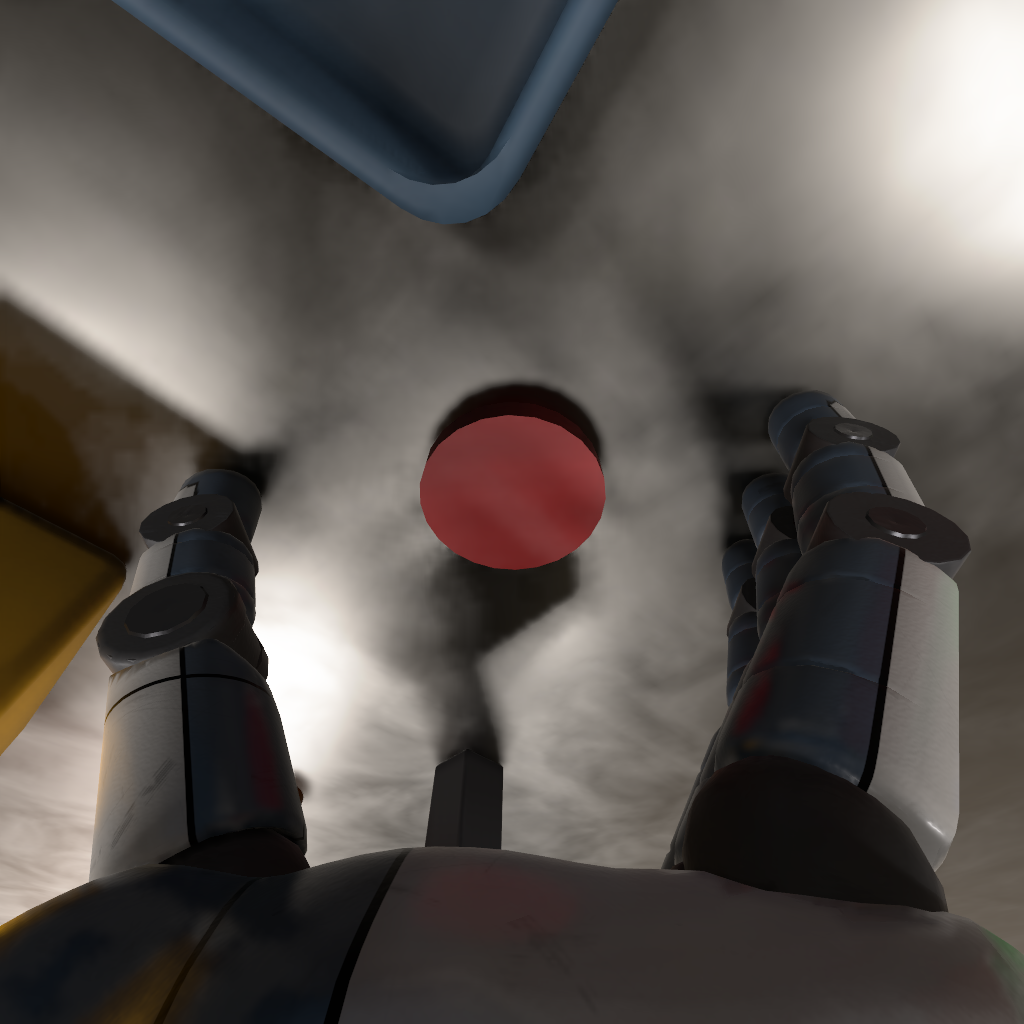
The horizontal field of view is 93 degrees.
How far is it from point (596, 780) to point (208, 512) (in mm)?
214

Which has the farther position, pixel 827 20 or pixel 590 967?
pixel 827 20

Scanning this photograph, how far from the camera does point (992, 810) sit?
0.25m

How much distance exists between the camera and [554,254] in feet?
0.34

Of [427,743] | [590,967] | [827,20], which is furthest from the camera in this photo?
[427,743]

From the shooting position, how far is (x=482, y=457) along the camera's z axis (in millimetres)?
122

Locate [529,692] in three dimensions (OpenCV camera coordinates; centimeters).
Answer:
(0.7, 7.3, 19.5)

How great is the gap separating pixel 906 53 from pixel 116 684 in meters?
0.17

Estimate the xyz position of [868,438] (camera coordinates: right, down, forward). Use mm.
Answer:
(69, -14, 93)

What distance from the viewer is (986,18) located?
8.1 cm

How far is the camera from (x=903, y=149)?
91 millimetres

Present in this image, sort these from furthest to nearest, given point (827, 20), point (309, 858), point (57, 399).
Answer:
point (309, 858), point (57, 399), point (827, 20)

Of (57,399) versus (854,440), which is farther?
(57,399)

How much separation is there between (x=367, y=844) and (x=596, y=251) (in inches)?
12.98

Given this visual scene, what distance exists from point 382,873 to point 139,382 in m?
0.13

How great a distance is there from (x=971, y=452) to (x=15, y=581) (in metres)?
0.26

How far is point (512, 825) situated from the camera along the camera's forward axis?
0.27m

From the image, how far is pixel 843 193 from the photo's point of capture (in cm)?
9.5

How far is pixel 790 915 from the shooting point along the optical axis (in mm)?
31

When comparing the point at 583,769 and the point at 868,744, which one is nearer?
the point at 868,744

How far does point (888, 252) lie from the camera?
0.10 metres

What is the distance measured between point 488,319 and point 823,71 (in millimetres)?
74

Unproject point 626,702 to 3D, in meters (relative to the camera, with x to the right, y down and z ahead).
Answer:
(0.047, 0.078, 0.198)
